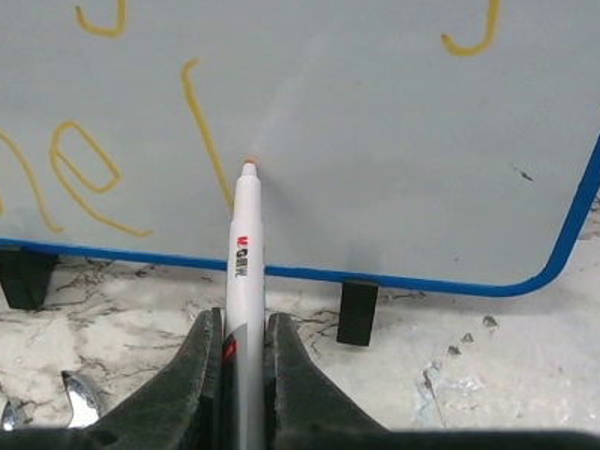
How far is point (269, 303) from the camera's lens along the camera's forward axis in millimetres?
247

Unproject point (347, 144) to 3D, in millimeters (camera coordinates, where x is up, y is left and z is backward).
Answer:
(25, -15, -190)

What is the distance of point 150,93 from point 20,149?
0.060 meters

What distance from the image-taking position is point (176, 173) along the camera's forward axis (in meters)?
0.208

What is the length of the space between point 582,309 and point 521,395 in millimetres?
44

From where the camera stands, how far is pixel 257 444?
3.97 inches

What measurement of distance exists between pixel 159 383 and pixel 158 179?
0.123 meters

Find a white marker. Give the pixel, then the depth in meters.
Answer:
(245,261), 0.152 meters

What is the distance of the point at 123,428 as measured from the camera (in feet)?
0.255

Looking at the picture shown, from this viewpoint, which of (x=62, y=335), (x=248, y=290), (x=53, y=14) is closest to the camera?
(x=248, y=290)

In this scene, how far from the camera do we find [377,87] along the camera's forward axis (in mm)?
176

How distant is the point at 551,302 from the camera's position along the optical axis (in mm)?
238

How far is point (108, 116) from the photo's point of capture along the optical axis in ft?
0.636

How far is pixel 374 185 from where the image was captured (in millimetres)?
199

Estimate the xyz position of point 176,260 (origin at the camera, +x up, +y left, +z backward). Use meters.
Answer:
(-0.014, 0.050, -0.236)

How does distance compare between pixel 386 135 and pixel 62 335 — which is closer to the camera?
pixel 386 135

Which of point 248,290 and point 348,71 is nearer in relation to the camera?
point 248,290

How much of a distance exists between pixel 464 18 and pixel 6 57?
0.137 metres
